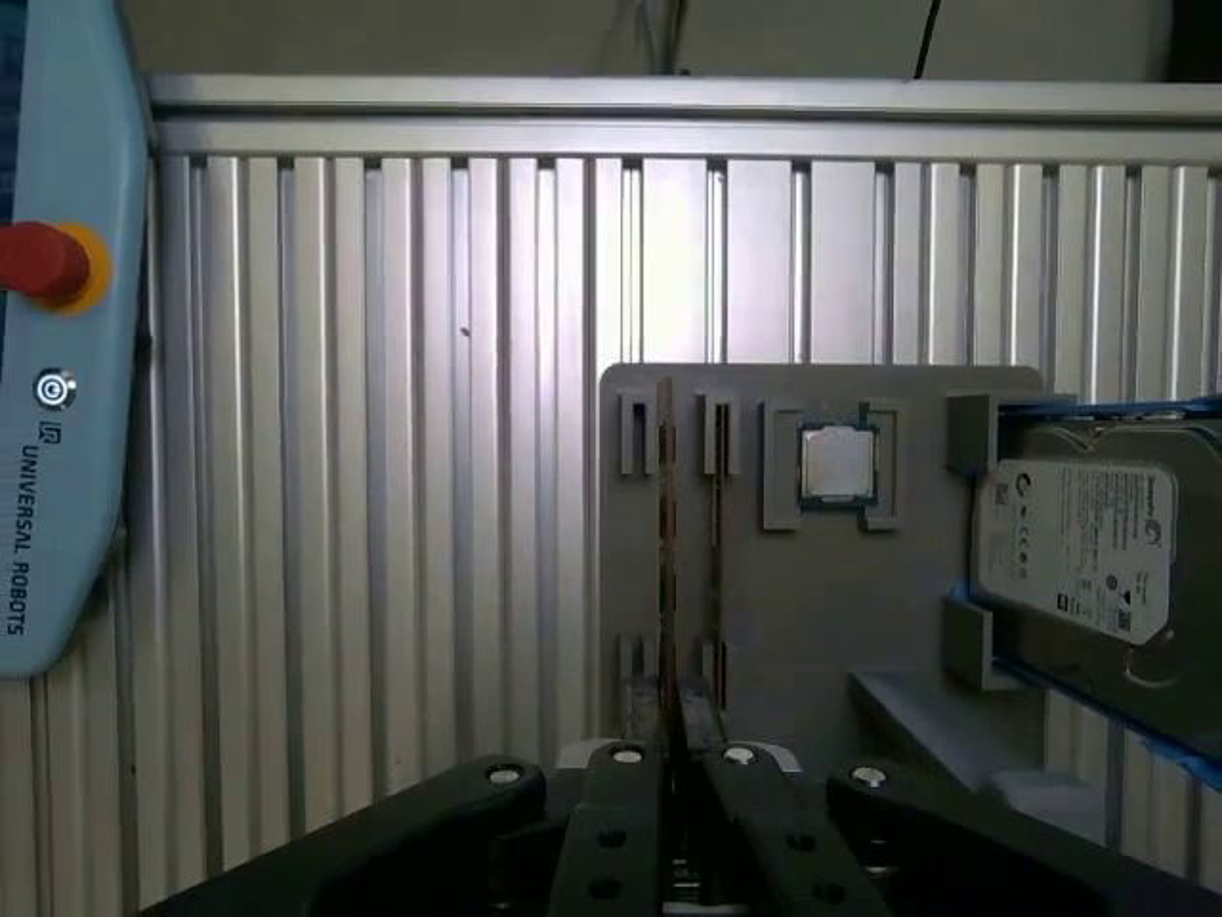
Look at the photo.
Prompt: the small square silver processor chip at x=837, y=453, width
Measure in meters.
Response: 0.033 m

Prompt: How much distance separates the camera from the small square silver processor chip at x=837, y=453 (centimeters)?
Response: 33.4 cm

